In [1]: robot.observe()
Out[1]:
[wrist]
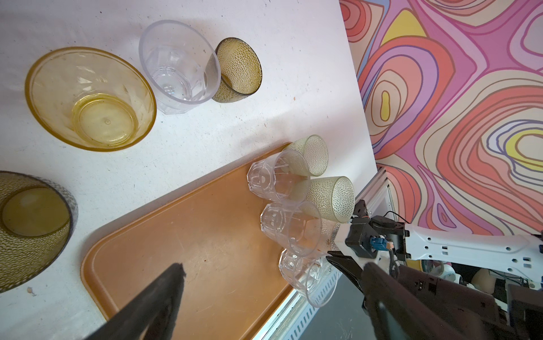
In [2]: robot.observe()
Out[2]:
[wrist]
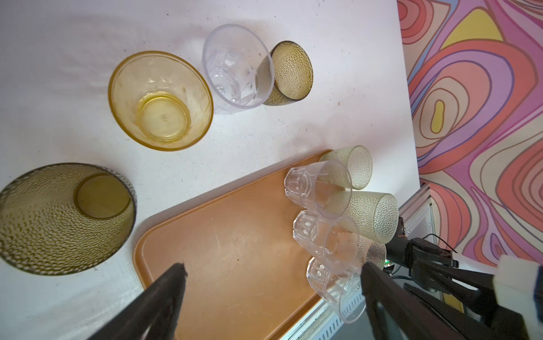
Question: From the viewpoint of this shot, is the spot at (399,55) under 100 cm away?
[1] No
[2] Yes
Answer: 2

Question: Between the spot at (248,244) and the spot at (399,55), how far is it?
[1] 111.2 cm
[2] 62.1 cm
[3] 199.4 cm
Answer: 2

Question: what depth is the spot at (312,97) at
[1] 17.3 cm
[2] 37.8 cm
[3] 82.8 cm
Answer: 2

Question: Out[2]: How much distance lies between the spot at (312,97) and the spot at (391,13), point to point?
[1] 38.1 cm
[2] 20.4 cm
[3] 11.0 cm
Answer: 1

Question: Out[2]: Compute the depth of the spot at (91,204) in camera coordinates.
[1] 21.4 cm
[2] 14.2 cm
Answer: 1

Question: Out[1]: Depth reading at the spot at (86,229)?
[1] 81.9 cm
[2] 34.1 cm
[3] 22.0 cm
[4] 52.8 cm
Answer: 3

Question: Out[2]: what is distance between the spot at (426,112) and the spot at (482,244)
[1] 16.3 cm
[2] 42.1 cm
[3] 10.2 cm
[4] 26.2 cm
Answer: 2

